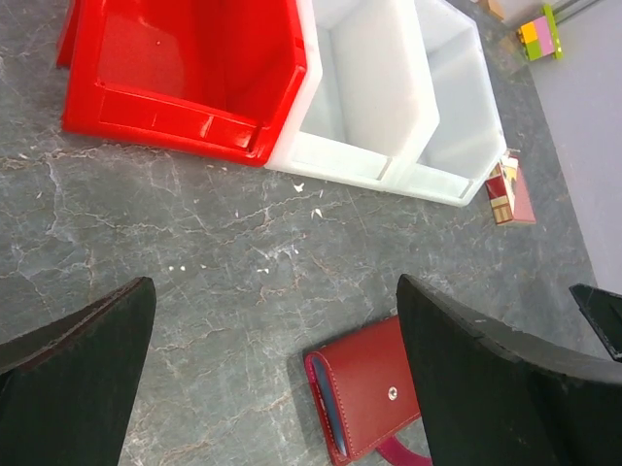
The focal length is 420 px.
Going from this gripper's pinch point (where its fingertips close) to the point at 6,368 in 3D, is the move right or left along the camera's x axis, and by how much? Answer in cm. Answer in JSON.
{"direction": "left", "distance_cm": 4.0}

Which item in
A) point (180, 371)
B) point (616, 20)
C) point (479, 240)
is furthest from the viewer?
point (616, 20)

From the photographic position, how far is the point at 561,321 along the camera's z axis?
57.1 centimetres

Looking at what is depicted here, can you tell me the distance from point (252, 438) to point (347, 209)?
190mm

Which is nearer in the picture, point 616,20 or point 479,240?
point 479,240

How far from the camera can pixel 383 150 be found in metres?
0.343

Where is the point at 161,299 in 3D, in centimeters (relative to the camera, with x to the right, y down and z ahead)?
(-8.5, 3.8, 23.2)

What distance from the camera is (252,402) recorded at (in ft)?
0.825

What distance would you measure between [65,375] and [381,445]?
269 millimetres

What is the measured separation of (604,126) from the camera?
0.736m

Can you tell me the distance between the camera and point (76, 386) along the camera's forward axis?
0.087m

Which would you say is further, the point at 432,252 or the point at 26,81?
the point at 432,252

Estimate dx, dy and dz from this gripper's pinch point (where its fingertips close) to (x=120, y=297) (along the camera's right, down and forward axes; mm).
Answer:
(-41, -1, -33)

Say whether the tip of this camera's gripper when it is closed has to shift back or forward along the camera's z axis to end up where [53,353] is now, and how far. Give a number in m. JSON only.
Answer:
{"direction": "back", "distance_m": 0.070}

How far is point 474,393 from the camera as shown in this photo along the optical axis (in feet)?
0.305

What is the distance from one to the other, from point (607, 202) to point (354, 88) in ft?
1.914

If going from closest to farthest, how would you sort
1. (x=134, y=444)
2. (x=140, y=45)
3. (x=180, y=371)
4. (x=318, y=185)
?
(x=134, y=444) → (x=180, y=371) → (x=140, y=45) → (x=318, y=185)

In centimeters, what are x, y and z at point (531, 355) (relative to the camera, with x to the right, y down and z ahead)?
(4.1, 2.3, 8.2)

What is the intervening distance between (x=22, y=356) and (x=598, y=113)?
88.9cm

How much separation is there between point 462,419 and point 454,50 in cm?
41.7

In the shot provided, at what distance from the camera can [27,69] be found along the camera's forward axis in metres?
0.216

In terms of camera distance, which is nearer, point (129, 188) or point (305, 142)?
point (129, 188)

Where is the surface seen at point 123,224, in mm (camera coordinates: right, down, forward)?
(-106, -5, 229)

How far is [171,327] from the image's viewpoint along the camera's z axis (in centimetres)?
23.1

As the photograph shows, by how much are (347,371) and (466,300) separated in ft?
0.682

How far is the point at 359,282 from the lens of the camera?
0.341m

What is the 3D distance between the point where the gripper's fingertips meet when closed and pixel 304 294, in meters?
0.154
